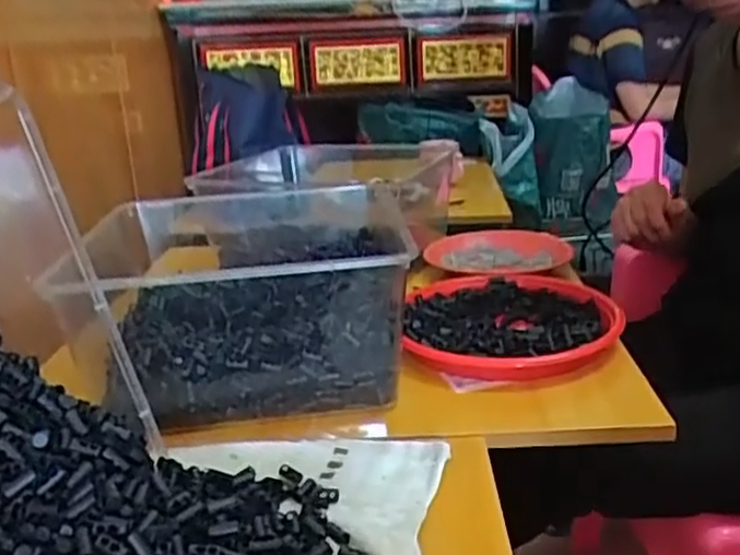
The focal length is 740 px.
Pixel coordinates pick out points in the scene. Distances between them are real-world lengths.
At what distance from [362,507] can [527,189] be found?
1378mm

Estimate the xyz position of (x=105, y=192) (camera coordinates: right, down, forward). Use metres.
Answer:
(-0.548, -0.176, 1.587)

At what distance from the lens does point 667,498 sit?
0.758m

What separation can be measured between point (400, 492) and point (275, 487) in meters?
0.088

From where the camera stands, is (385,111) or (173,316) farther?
(385,111)

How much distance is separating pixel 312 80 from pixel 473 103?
1.593 ft

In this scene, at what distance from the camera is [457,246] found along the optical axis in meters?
1.026

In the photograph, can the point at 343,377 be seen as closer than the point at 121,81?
Yes

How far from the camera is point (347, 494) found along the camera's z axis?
531 mm

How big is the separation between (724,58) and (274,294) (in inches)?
23.17

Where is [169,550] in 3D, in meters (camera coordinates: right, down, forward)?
(-0.111, 0.152, 0.423)

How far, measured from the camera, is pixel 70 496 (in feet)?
1.413

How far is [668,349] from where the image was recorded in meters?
0.748

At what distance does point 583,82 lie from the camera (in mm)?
2000

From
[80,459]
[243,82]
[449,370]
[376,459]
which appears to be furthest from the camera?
[243,82]

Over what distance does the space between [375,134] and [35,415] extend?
1.879 meters

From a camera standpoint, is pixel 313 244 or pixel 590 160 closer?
pixel 313 244

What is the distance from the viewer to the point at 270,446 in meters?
0.577

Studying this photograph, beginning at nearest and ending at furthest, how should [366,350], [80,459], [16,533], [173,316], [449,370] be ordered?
[16,533] < [80,459] < [366,350] < [449,370] < [173,316]

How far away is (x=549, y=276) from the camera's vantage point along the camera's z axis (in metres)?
0.873

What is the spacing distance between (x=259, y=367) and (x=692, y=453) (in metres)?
0.449

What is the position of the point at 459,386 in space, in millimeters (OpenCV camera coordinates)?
(83, 101, 686)

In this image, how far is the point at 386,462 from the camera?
22.26 inches
